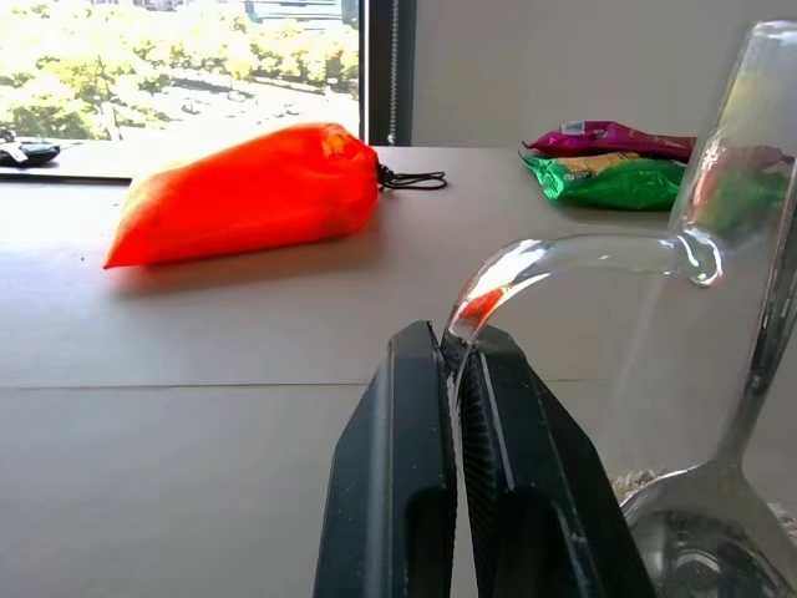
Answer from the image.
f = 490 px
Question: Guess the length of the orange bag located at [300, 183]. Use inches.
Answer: 6 inches

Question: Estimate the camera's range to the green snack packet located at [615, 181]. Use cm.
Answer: 38 centimetres

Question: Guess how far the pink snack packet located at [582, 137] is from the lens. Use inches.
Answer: 18 inches

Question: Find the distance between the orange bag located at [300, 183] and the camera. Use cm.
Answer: 30 centimetres

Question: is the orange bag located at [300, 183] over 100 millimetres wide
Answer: no

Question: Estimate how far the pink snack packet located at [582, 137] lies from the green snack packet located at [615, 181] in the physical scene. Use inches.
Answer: 3 inches

